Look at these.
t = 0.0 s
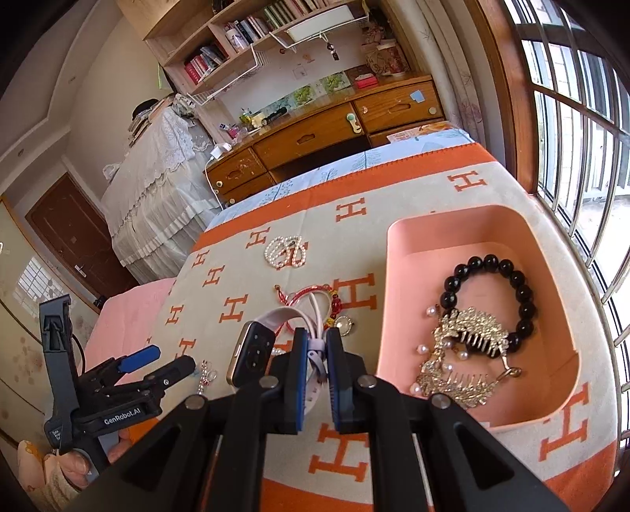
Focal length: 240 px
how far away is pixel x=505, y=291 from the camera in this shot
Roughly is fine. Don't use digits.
six inches
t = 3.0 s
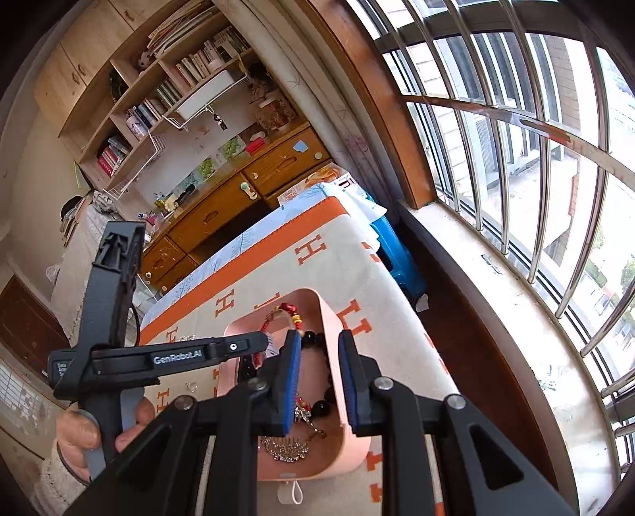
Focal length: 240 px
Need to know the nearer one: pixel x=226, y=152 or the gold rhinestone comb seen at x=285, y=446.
the gold rhinestone comb seen at x=285, y=446
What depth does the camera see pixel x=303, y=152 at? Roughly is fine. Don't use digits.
thirty-five inches
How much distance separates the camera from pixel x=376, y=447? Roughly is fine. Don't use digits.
six inches
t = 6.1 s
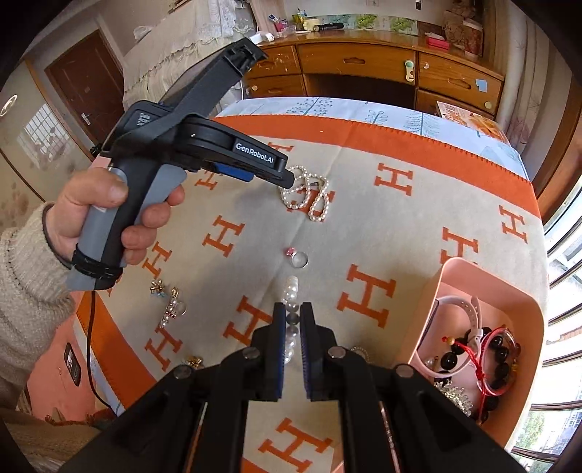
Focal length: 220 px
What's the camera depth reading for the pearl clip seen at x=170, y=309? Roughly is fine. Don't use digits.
nine inches
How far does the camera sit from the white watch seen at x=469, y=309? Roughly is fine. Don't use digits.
five inches
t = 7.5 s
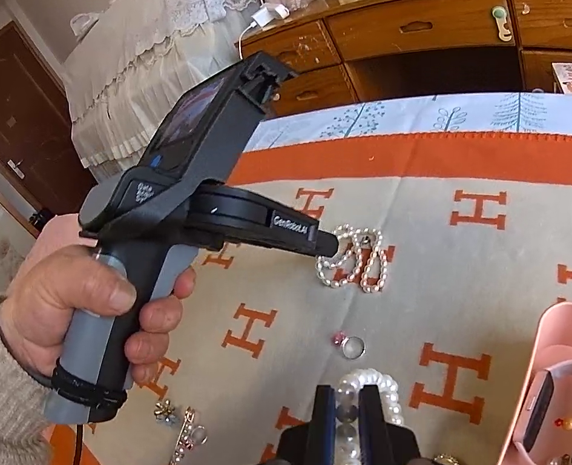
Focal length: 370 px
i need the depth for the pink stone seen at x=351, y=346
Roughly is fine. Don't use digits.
ten inches
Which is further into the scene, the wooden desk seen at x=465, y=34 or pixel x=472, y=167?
the wooden desk seen at x=465, y=34
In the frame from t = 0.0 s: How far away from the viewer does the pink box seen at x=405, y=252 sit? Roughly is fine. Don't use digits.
nine inches
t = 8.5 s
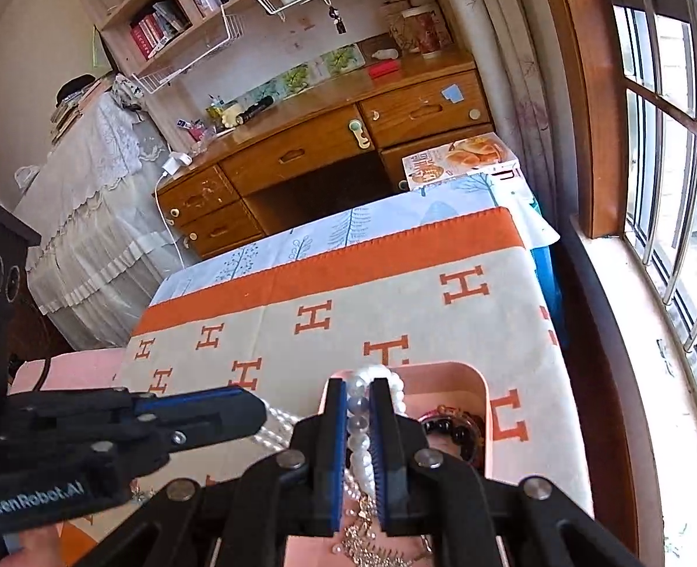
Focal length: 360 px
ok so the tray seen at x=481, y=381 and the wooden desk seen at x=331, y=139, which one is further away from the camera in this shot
the wooden desk
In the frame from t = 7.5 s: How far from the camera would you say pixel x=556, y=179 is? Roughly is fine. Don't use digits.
ten inches
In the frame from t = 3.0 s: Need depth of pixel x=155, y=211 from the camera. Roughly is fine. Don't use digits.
fifty-two inches
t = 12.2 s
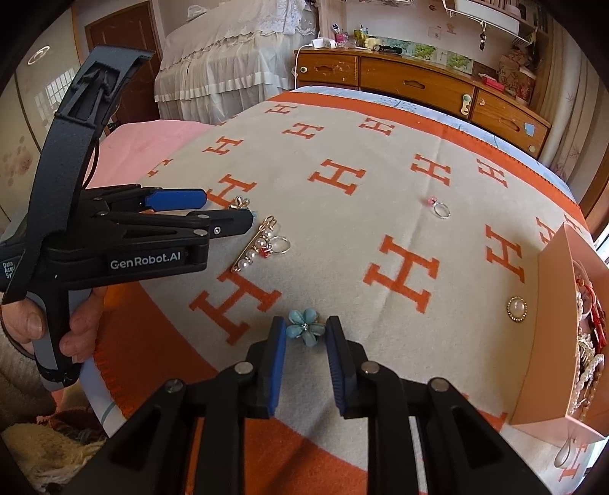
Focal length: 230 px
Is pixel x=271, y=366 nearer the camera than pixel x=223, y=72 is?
yes
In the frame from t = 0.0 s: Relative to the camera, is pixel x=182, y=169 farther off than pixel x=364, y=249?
yes
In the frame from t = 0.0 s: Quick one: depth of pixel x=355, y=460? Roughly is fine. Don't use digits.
five inches
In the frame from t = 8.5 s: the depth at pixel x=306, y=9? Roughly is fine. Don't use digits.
forty-three inches
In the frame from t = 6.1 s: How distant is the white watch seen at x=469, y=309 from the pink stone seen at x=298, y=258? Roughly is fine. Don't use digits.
seven inches
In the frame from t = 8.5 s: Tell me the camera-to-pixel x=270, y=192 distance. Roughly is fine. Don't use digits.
forty-eight inches
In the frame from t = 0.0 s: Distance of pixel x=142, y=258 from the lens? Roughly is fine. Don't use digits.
sixty-four inches
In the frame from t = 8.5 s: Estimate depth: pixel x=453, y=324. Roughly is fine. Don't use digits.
thirteen inches
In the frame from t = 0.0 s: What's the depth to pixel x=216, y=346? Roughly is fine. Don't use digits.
eleven inches
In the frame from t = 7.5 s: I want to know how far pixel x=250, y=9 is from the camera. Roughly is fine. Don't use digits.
forty-eight inches
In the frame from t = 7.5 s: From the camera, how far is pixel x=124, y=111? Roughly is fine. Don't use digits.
sixty-one inches
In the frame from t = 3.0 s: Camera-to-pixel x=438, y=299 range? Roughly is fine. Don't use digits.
thirty-two inches
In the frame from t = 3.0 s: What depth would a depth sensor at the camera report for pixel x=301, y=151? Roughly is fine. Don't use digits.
thirty-five inches
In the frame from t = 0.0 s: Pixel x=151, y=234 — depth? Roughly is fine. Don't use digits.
fifty-five inches
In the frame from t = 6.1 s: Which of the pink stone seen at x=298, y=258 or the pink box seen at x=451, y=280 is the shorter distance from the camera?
the pink box
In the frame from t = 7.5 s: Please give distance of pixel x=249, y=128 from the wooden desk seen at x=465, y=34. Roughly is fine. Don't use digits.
thirty-three inches
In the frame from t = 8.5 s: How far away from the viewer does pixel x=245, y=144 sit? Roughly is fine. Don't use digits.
forty inches
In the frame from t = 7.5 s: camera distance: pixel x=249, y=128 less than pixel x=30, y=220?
yes
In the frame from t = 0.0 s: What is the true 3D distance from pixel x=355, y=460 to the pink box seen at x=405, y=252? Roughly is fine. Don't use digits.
eight inches
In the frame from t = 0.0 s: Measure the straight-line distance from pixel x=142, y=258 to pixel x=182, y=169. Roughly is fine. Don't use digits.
thirty-eight inches
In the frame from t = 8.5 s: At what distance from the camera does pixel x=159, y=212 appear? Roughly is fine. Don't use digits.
fifty-one inches
